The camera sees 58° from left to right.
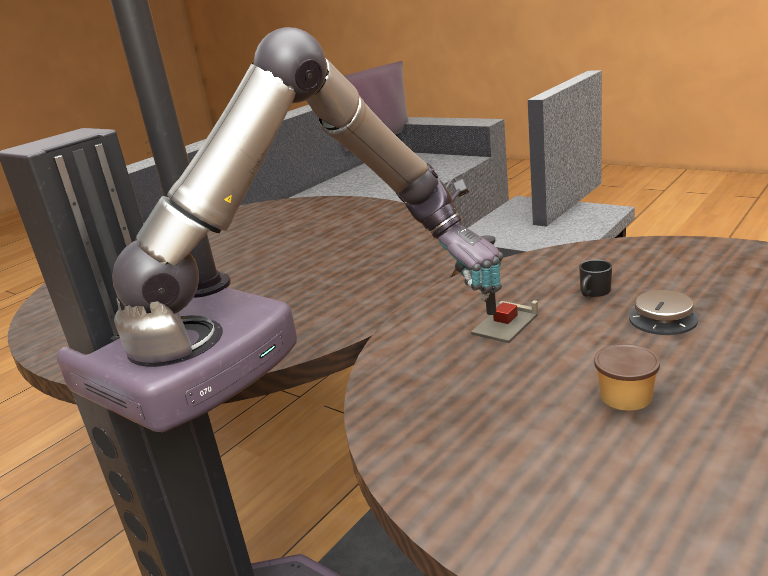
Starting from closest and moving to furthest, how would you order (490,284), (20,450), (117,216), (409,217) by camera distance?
(117,216) < (490,284) < (409,217) < (20,450)

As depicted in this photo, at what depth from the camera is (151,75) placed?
3.367 ft

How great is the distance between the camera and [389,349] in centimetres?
144.0

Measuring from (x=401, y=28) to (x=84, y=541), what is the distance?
4.449 m

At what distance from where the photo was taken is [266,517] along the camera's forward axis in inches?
82.62

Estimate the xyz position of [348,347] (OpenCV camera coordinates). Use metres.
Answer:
(-0.076, 0.127, 1.478)

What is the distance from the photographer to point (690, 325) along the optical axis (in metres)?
1.359

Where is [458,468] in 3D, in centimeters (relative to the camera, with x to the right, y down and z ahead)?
(11.6, 28.2, 108.0)

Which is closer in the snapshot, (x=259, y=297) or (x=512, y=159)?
(x=259, y=297)

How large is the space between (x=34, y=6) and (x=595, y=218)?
5.220m

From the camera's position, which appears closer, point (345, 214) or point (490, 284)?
point (490, 284)

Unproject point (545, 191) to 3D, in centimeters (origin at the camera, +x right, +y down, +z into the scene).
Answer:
(60.4, -36.1, 258.1)

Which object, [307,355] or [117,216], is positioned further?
[307,355]

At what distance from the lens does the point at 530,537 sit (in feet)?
3.069

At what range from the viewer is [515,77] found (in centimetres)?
498.6

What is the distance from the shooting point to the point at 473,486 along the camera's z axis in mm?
1039

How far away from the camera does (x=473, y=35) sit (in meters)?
5.051

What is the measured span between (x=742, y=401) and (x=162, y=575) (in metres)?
1.044

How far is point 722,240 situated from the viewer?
5.605ft

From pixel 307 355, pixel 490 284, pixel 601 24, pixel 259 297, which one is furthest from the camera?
pixel 601 24

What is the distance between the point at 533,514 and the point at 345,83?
0.667m

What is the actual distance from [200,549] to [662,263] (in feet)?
3.909

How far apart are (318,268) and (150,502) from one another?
0.862 m
